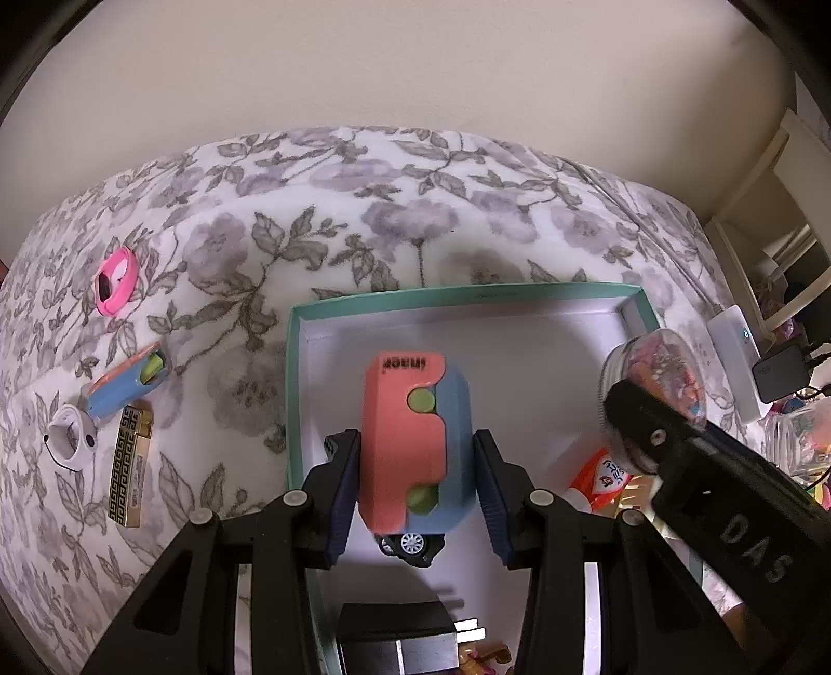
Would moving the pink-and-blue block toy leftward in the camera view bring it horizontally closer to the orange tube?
no
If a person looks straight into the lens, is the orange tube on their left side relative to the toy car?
yes
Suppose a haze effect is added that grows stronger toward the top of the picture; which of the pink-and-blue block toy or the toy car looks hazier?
the pink-and-blue block toy
